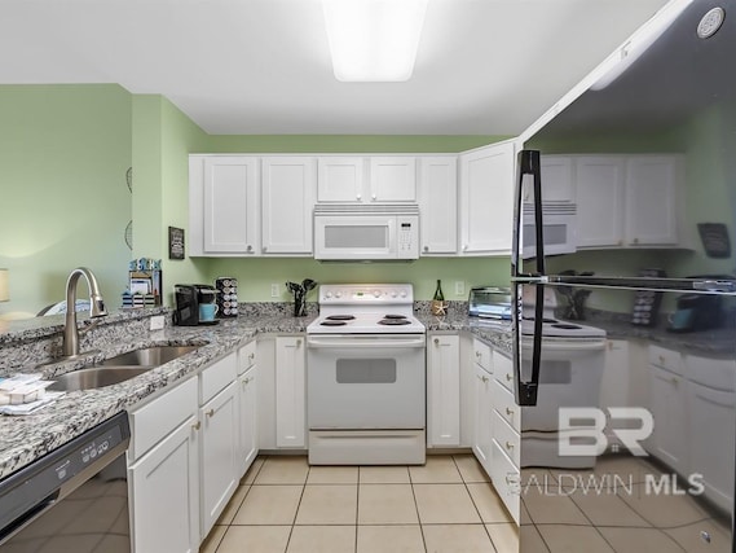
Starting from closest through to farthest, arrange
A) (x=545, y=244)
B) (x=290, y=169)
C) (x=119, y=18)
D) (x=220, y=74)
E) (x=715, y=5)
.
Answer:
(x=715, y=5) < (x=545, y=244) < (x=119, y=18) < (x=220, y=74) < (x=290, y=169)

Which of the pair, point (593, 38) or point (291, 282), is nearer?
point (593, 38)

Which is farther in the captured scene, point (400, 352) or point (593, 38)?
point (400, 352)

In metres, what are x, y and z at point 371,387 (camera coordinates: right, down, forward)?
(0.03, 0.73, 2.47)

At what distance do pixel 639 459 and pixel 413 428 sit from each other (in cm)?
191

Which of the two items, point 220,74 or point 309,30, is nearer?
point 309,30

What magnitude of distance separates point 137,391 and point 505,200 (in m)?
2.40

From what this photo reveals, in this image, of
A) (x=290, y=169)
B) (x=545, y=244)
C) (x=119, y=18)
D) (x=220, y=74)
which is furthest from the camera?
(x=290, y=169)

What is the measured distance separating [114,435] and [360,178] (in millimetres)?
2274

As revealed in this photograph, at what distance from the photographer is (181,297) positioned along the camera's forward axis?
8.10 ft

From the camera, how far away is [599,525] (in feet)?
2.67

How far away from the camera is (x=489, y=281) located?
321cm

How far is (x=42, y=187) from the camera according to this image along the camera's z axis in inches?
117

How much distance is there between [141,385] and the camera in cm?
120

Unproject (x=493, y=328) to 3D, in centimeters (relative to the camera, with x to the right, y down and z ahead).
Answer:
(82, 34, 247)

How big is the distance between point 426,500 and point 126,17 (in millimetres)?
2841

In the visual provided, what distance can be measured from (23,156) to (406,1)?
3267 mm

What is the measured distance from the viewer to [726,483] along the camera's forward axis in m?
0.56

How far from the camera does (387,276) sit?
3158 mm

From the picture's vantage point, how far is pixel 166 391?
1.37 m

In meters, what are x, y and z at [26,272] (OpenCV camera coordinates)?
(-2.75, -0.03, 3.01)

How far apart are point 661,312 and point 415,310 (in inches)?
98.4

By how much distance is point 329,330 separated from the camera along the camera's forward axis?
2.48 m
